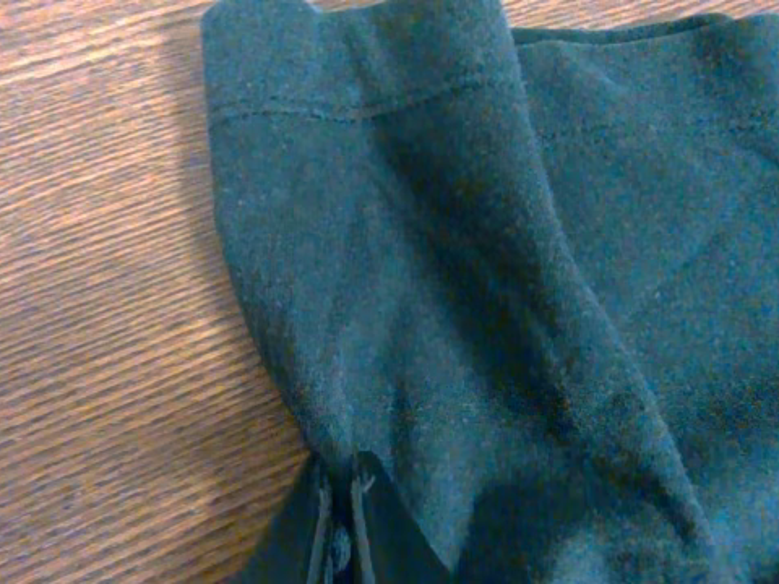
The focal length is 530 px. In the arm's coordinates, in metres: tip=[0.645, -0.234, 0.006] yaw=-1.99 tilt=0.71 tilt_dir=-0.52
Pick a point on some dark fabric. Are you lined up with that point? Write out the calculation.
Dark fabric: pixel (542, 211)
Where the gripper would land if it went straight down: (339, 475)
Gap right in the image ≈ 0.041 m
Gap up in the image ≈ 0.052 m
Image right, in the arm's axes = (cos(yaw), sin(yaw)) = (cos(-1.99), sin(-1.99)) = (-0.407, -0.913)
Image up, in the arm's axes = (-sin(yaw), cos(yaw)) = (0.913, -0.407)
Move = gap right · image right + gap up · image up = 0.041 · (-0.407, -0.913) + 0.052 · (0.913, -0.407) = (0.031, -0.059) m
Goal = tip + move = (0.645, -0.234) + (0.031, -0.059) = (0.676, -0.293) m
Length of the move = √(0.031² + (-0.059)²) = 0.067 m
Lined up (within 0.02 m)? 0.067 ≥ 0.02, so no
